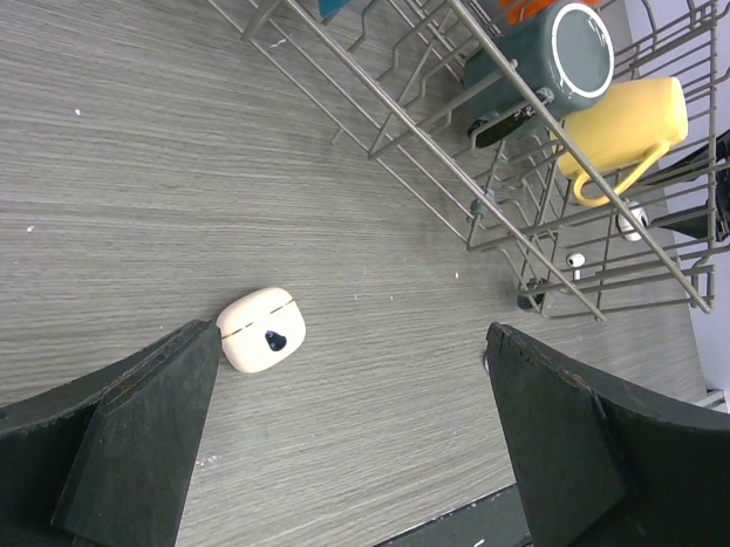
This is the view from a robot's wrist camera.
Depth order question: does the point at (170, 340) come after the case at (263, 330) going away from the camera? No.
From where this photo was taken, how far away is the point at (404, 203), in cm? Maybe 39.0 centimeters.
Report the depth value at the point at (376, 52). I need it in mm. Approximately 401 millimeters.
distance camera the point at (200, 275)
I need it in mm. Roughly 280 millimeters.
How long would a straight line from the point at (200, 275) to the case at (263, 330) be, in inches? About 2.1 inches, straight-line.
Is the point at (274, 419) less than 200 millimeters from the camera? No.
